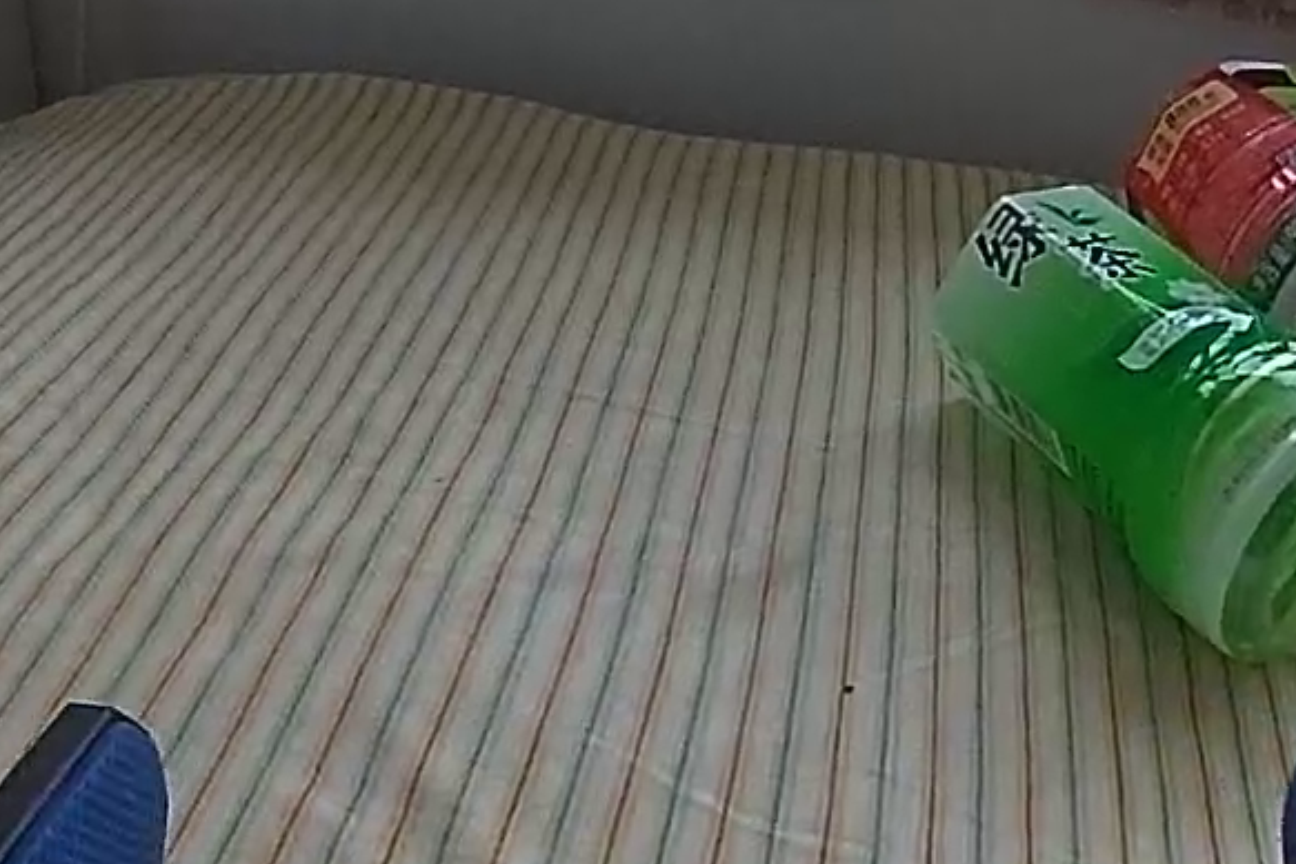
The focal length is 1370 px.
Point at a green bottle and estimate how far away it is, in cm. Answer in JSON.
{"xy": [1257, 467], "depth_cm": 24.7}
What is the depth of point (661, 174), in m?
0.445
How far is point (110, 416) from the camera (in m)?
0.308
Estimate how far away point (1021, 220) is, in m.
0.321
